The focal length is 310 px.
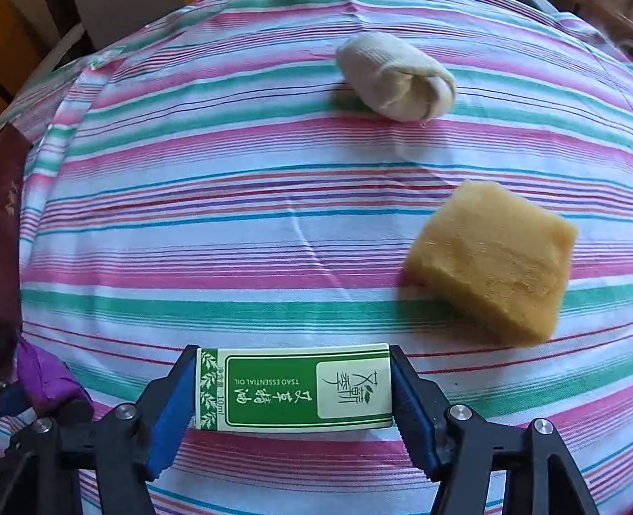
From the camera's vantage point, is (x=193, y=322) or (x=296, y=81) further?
(x=296, y=81)

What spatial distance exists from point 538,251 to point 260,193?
140 millimetres

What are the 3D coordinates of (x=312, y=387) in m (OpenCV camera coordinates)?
(-0.001, 0.043, 0.096)

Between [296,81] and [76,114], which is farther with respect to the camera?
[76,114]

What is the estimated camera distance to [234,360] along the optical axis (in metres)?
0.10

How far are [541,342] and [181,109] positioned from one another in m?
0.26

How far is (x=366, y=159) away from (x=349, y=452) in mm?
148

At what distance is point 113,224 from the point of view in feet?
0.55

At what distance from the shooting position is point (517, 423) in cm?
10.5

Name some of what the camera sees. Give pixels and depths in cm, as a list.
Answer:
- striped tablecloth [219, 243]: 15.6 cm
- green box [296, 386]: 9.6 cm
- yellow sponge [492, 263]: 10.7 cm

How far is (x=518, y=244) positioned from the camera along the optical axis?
0.345 feet

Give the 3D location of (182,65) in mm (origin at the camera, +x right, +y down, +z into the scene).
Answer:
(-121, -182, 228)

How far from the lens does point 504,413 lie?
0.356 feet

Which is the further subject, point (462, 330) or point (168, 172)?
point (168, 172)

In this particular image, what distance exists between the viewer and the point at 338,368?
3.88 inches

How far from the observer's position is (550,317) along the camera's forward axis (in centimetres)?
9.3

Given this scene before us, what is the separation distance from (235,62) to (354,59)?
0.12 meters

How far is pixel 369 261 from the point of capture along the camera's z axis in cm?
14.4
